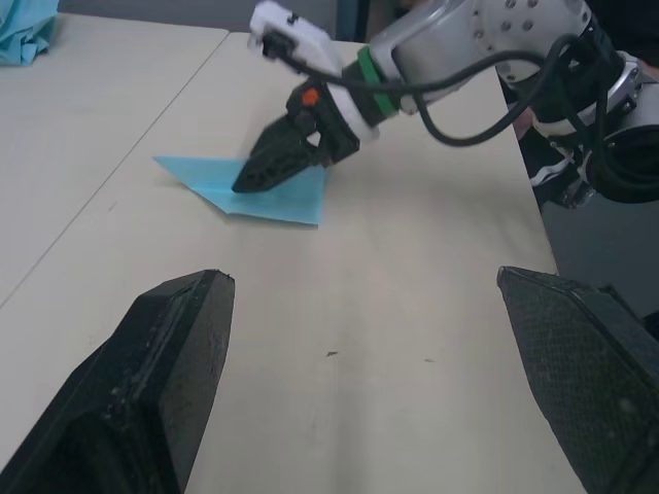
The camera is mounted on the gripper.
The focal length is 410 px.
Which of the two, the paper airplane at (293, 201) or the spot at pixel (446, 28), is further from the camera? the paper airplane at (293, 201)
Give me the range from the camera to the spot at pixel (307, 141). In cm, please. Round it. 30 centimetres
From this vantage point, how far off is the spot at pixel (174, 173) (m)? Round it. 0.35 metres
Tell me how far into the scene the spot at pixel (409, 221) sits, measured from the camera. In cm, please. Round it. 34 centimetres
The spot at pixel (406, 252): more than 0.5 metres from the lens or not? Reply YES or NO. NO
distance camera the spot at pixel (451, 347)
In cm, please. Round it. 26 centimetres
